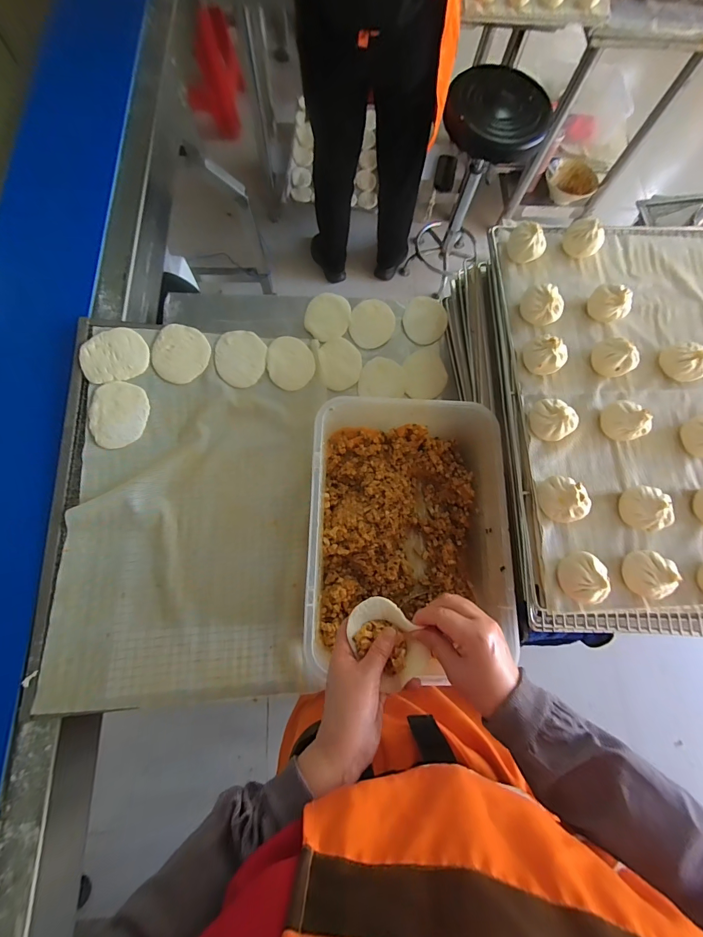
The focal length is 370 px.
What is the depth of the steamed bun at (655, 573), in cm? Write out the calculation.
Opposite edges: (621, 576), (681, 576)
Real size ≈ 7.3 cm
Size in pixels = 681 - 621 = 60 px
Depth = focal length · real size / size in pixels = 370 · 7.3 / 60 = 45.0 cm
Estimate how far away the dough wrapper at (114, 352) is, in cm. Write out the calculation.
Opposite edges: (78, 356), (150, 356)
Real size ≈ 11.8 cm
Size in pixels = 150 - 78 = 72 px
Depth = focal length · real size / size in pixels = 370 · 11.8 / 72 = 60.6 cm
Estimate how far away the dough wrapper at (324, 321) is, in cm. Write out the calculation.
Opposite edges: (325, 293), (325, 342)
Real size ≈ 9.5 cm
Size in pixels = 342 - 293 = 49 px
Depth = focal length · real size / size in pixels = 370 · 9.5 / 49 = 71.7 cm
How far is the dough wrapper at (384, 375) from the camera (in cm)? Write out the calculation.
Opposite edges: (358, 382), (404, 382)
Real size ≈ 8.8 cm
Size in pixels = 404 - 358 = 46 px
Depth = focal length · real size / size in pixels = 370 · 8.8 / 46 = 70.8 cm
